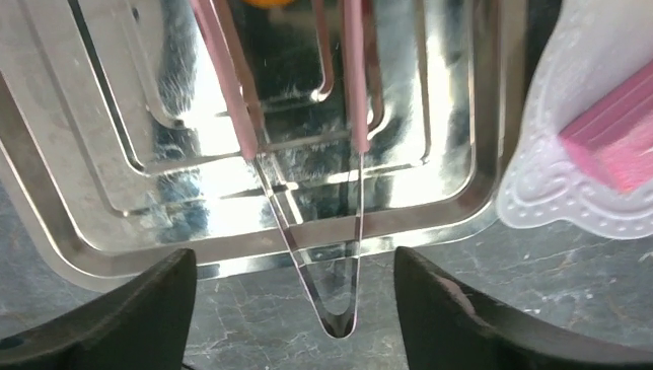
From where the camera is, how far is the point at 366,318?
273 millimetres

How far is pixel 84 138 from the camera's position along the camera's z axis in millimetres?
215

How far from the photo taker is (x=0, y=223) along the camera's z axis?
9.18 inches

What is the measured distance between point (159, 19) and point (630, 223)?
0.248 metres

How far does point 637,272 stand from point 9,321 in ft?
1.268

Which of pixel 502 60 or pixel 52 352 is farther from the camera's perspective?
pixel 502 60

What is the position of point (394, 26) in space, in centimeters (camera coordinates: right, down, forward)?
(3.0, -7.1, 20.3)

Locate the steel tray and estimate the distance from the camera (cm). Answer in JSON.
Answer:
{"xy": [65, 211], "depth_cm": 23.1}

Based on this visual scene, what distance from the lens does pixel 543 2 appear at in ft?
0.665

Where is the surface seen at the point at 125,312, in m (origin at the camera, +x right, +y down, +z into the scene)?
(-0.042, 0.026, 0.087)

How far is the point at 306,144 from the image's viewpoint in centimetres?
22.4

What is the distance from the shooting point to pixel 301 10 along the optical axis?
198 millimetres

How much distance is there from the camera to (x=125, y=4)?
0.632 ft

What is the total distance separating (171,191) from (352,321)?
0.445ft

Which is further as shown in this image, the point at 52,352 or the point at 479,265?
the point at 479,265

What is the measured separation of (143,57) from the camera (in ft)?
0.662

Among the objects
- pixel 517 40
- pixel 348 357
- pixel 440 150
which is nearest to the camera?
pixel 517 40

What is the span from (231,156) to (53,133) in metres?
0.091
